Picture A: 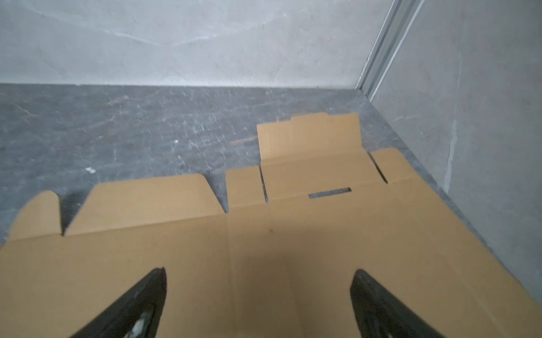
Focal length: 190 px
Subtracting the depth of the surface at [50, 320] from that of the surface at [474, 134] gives 0.12 metres.
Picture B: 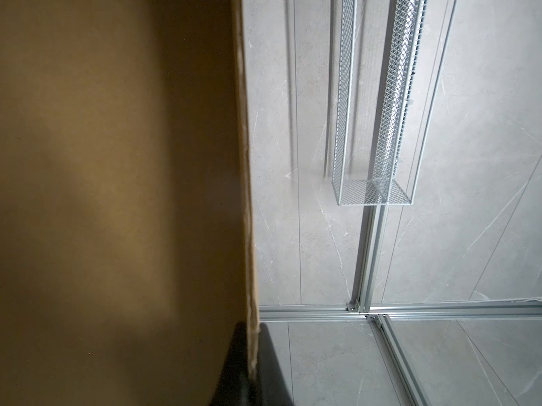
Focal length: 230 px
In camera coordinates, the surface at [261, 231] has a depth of 0.61 metres.
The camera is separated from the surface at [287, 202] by 0.58 metres.
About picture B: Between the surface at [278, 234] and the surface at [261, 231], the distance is 0.05 metres.
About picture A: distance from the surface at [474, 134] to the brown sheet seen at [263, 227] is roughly 0.33 metres
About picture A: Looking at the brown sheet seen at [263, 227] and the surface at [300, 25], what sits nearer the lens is the brown sheet seen at [263, 227].
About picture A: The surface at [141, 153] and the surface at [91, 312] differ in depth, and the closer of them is the surface at [91, 312].
